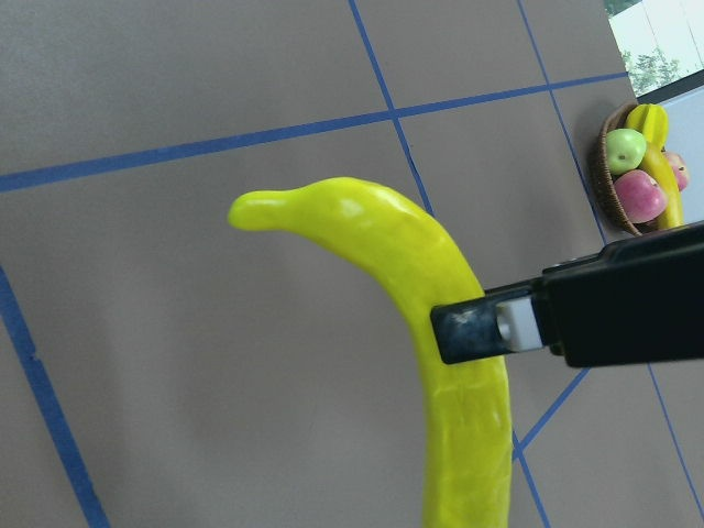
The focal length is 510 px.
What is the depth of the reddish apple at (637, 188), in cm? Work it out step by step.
Actual size ≈ 8.3 cm
Opposite edges: (628, 171), (653, 218)
Apparent size = √((653 − 628)² + (218 − 171)²) = 53 px
Depth = focal length × actual size / apparent size = 510 × 8.3 / 53 = 79.9 cm
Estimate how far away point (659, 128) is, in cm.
91.6
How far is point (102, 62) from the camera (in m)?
0.356
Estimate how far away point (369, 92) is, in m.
0.531
